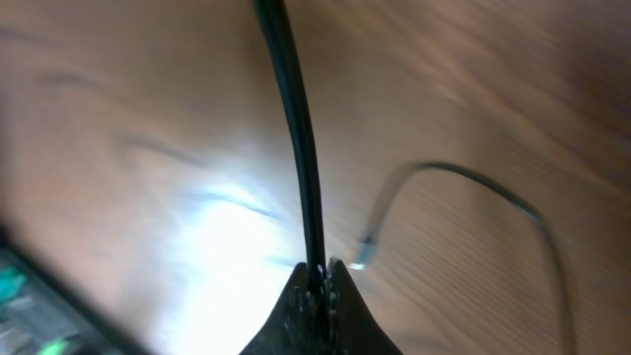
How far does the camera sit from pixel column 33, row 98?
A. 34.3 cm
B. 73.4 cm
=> A. 34.3 cm
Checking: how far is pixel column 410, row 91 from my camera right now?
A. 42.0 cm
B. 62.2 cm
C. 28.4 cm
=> C. 28.4 cm
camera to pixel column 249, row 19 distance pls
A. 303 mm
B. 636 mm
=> A. 303 mm
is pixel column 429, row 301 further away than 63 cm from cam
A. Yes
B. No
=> B. No
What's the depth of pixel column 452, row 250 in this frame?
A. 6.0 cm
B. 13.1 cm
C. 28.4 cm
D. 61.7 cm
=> C. 28.4 cm
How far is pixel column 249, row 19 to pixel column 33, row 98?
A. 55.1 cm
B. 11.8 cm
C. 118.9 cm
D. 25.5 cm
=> D. 25.5 cm
